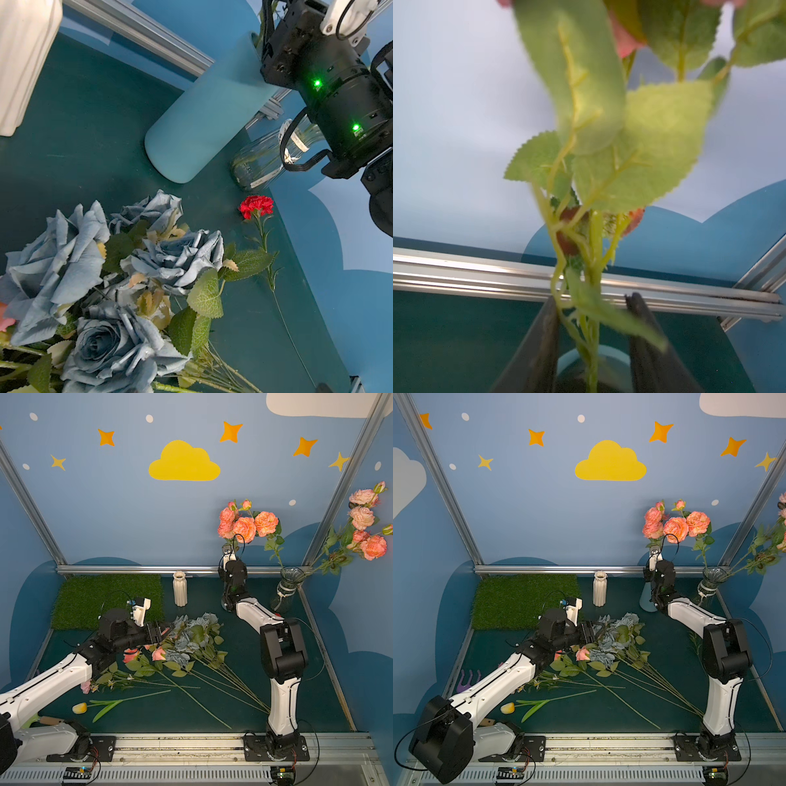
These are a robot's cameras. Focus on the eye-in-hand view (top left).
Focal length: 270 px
Operator: Which way is the table among grey-blue roses at (118, 190) from the fingertips, left or right, and how far in cm? Return JSON. Positive means right.
Robot: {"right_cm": -14.2}
Operator: What's the z-distance of the table among grey-blue roses at (118, 190) from the camera in cm? Return JSON.
Robot: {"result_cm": 35.4}
